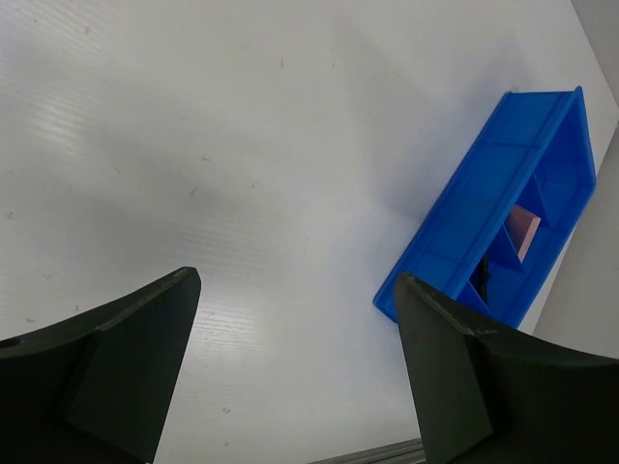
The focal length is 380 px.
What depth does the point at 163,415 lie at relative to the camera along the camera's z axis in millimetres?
118

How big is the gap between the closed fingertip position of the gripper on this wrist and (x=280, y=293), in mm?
211

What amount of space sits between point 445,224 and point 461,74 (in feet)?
0.562

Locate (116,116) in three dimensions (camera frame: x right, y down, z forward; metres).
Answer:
(-0.121, -0.075, 0.237)

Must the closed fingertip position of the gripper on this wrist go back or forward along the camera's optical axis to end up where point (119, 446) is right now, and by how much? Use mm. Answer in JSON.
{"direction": "back", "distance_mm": 59}

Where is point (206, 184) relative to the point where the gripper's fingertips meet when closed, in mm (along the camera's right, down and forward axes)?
(-71, -55, 135)

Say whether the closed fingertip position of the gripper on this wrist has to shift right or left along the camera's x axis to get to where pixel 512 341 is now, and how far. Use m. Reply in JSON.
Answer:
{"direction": "right", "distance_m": 0.049}

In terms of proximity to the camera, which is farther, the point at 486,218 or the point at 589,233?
the point at 589,233

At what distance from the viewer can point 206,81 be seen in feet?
0.866

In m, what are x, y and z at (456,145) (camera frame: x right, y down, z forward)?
(0.179, -0.110, 0.460)

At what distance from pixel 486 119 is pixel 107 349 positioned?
20.27 inches

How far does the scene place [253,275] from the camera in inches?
13.08

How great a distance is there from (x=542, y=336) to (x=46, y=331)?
98.3 cm

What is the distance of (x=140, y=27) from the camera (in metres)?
0.231

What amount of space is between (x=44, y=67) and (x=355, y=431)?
50.2 cm

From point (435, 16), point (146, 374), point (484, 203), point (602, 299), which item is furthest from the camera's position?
point (602, 299)

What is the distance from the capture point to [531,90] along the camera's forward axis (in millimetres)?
530

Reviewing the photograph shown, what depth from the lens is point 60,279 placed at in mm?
243

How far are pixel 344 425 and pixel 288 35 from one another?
443mm

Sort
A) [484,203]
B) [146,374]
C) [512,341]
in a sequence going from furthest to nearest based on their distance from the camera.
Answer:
[484,203]
[146,374]
[512,341]

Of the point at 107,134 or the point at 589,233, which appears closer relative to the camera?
the point at 107,134

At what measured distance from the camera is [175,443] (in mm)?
331

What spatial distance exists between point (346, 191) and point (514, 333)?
294mm

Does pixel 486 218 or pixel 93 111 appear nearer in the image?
pixel 93 111

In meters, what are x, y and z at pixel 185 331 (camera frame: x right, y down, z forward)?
(-0.045, 0.035, 0.137)

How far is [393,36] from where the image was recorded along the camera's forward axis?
35.3 cm

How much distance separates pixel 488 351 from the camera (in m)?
0.073
